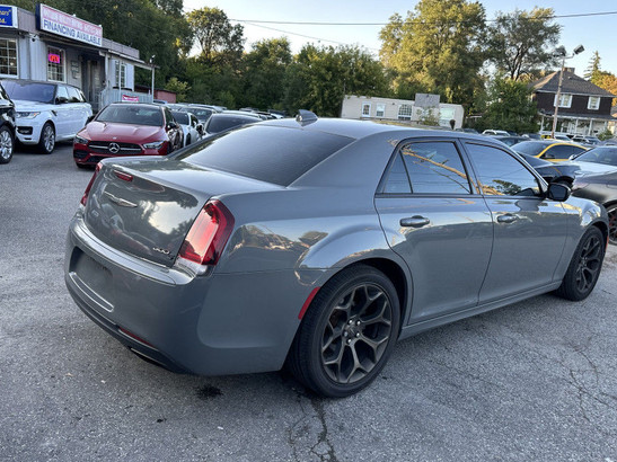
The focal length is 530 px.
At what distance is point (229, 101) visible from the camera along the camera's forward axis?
57193 mm

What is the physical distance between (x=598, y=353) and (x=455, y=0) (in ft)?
218

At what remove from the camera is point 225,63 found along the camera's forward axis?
74.6 metres

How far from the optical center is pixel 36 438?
244 centimetres

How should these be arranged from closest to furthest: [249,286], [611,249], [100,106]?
[249,286]
[611,249]
[100,106]

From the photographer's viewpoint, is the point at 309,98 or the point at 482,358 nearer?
the point at 482,358

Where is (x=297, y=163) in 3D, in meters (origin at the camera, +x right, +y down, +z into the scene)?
(-0.06, -0.39, 3.08)

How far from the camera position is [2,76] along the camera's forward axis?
2111 cm

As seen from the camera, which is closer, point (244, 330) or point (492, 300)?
point (244, 330)

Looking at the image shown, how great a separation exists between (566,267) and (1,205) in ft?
22.8

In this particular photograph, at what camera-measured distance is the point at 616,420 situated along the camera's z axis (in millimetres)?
2954

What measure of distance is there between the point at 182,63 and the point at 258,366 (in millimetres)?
64258

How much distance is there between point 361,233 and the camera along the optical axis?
2846 millimetres

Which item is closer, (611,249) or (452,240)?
(452,240)

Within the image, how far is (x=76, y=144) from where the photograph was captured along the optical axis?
1090cm

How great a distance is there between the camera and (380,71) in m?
51.5

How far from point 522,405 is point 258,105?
62907 mm

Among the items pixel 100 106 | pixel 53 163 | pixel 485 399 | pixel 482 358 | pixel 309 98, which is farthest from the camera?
pixel 309 98

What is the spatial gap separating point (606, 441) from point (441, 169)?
1853 millimetres

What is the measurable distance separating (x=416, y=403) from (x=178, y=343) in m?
1.41

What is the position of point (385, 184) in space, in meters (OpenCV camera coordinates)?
(0.46, -0.28, 3.13)

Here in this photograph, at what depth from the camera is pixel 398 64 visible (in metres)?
63.2

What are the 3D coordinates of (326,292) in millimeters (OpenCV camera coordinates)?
(95, 320, 2741)
